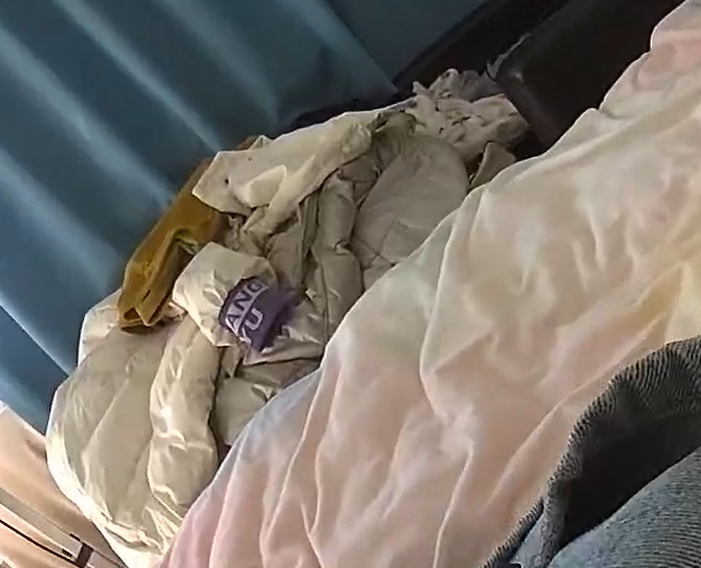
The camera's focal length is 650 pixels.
Which object, pixel [51, 311] or pixel [154, 464], has more distance to the camera? Tell me briefly.
Answer:
Farther: pixel [51, 311]
Compare the depth of pixel [608, 250] and pixel [22, 201]; which is closer to the camera? Tell me briefly.
Answer:
Should be pixel [608, 250].
Is pixel [82, 48] more distant from the camera than 58 cm? (yes/no)
Answer:
yes
how much further back is pixel [46, 376] compared to pixel [386, 267]
Tell me briefly.
Answer:
43 cm behind.
